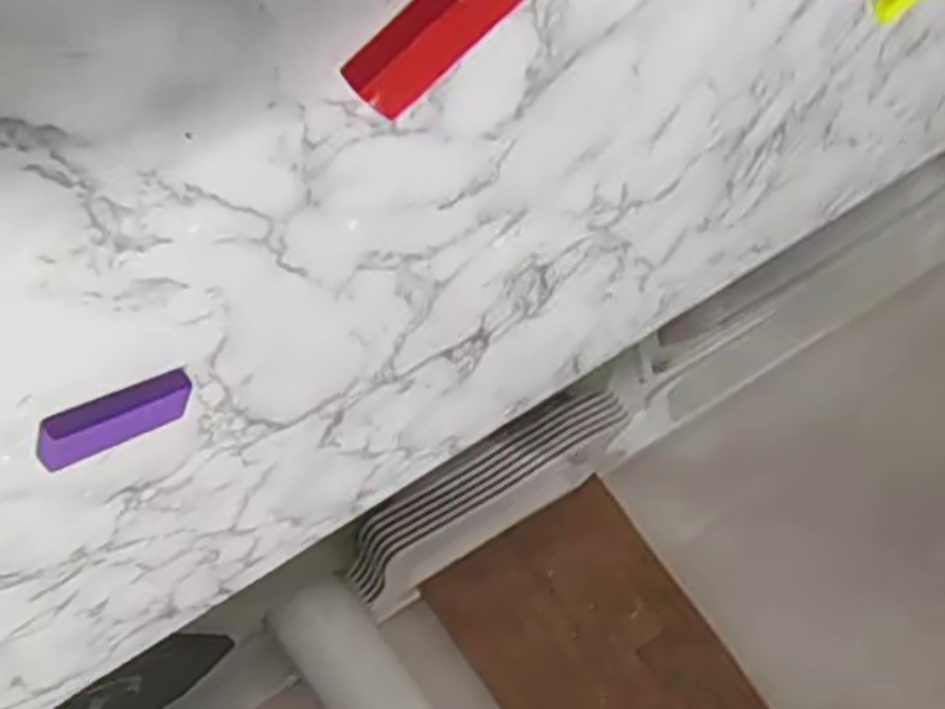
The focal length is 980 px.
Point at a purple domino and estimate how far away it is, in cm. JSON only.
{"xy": [112, 415], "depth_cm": 27.4}
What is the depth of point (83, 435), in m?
0.271
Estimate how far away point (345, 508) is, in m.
0.614
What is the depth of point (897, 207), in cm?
89.1
